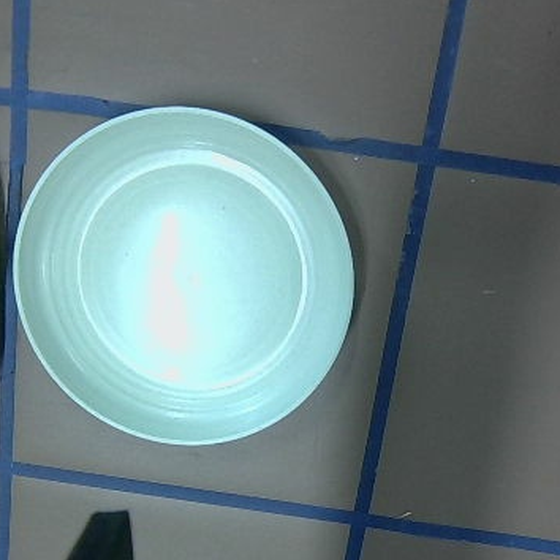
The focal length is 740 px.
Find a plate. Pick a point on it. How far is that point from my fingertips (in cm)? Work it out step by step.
Where the fingertips would meet: at (353, 525), depth ~ 15.9 cm
Plate: at (184, 272), depth ~ 44.4 cm
Forward = object depth - fingertip depth = 44.4 - 15.9 = 28.5 cm
Right of the fingertips ~ -8.1 cm
Down from the fingertips ~ -8.2 cm
Distance = sqrt(forward**2 + right**2 + down**2) = sqrt(28.5**2 + (-8.1)**2 + (-8.2)**2) = 30.7 cm
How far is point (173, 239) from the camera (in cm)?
43.9
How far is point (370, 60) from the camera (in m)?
0.414
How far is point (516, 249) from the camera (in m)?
0.439
